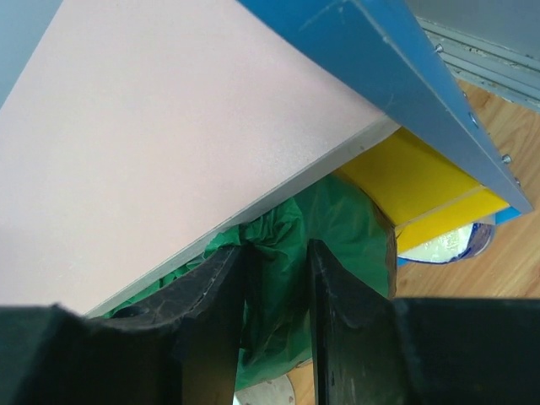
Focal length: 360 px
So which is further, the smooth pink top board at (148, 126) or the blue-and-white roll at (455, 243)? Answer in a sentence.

From the camera's viewpoint, the farther of the smooth pink top board at (148, 126) and the blue-and-white roll at (455, 243) is the blue-and-white roll.

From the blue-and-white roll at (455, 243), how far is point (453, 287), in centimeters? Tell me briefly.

Straight-line distance, the blue-and-white roll at (455, 243) to point (453, 287): 14.2 centimeters.

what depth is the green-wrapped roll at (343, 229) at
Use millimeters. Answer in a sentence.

The depth of the green-wrapped roll at (343, 229) is 163 millimeters.

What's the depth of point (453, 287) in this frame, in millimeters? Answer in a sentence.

Along the camera's viewing axis, point (453, 287) is 439 millimeters out.

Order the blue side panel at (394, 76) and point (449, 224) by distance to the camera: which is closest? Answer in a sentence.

Of point (449, 224) and the blue side panel at (394, 76), the one nearer the lens is the blue side panel at (394, 76).

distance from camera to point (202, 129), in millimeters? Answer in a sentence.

Point (202, 129) appears at a camera distance of 136 millimeters.

